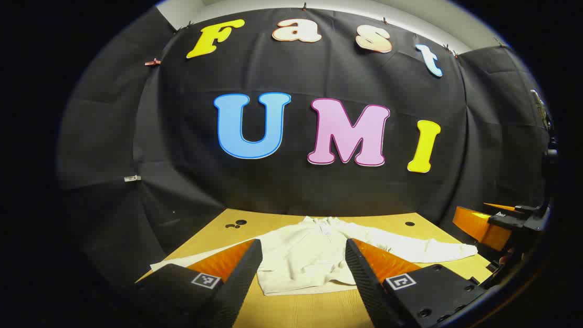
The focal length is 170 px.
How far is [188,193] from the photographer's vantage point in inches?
29.84

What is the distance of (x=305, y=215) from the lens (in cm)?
82.1

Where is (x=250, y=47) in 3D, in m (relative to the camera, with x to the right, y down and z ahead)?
(-0.208, -0.625, 0.600)

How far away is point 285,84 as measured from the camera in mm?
639

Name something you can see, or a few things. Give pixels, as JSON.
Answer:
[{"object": "desk", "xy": [296, 310]}]

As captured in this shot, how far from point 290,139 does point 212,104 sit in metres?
0.400

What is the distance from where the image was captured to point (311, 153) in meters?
0.703

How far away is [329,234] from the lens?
639 millimetres

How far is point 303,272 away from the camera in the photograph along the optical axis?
1.295ft

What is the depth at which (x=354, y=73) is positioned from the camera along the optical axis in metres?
0.620

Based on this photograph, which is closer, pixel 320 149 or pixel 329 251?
pixel 329 251

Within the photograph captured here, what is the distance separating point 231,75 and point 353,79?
545mm

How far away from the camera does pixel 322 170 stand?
28.63 inches

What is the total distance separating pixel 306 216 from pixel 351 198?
24.2 centimetres

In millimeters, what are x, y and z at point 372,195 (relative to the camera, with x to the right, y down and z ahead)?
(397, 177, 743)

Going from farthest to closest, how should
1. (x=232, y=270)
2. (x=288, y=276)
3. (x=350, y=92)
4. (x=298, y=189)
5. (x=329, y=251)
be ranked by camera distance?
(x=298, y=189) > (x=350, y=92) > (x=329, y=251) > (x=288, y=276) > (x=232, y=270)

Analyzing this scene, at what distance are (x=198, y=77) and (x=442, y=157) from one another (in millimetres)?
1344

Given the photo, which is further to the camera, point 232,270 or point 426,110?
point 426,110
